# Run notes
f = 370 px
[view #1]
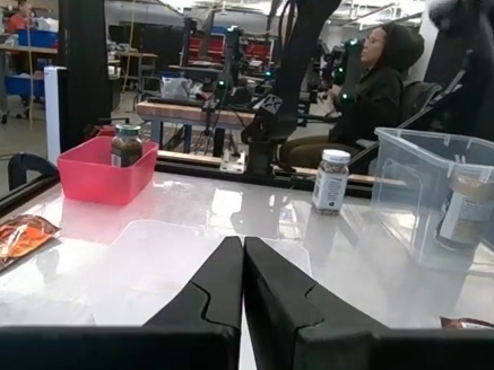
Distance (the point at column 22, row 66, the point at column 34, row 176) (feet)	15.1
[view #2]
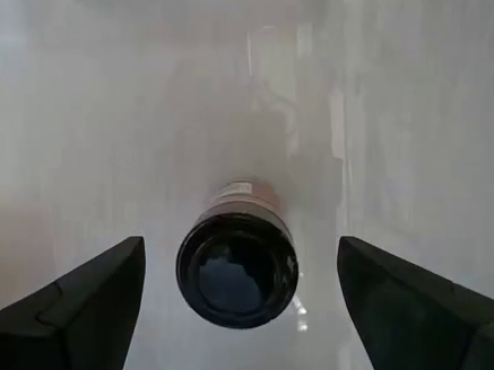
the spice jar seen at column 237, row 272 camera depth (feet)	0.4
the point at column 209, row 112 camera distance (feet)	0.7
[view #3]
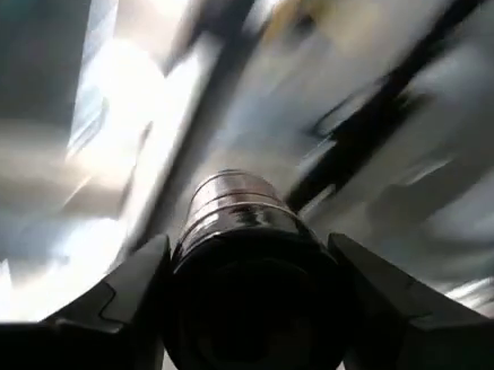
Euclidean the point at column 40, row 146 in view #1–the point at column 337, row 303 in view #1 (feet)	13.6
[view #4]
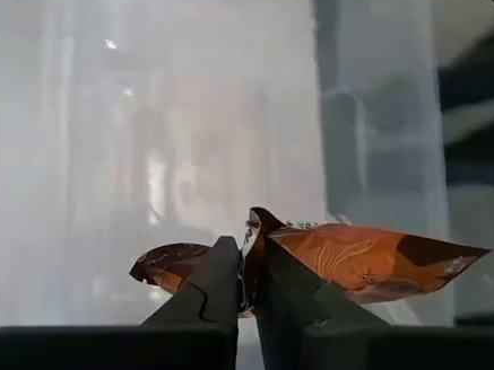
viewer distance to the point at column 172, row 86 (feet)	1.0
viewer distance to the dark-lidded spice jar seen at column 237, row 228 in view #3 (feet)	0.3
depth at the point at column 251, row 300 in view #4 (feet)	0.3
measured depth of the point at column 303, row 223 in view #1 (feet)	2.0
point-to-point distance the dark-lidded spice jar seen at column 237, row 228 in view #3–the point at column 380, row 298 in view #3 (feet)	0.1
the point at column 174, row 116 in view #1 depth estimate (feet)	5.9
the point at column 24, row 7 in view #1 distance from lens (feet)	13.0
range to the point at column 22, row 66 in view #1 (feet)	14.0
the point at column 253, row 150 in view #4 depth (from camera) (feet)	1.1
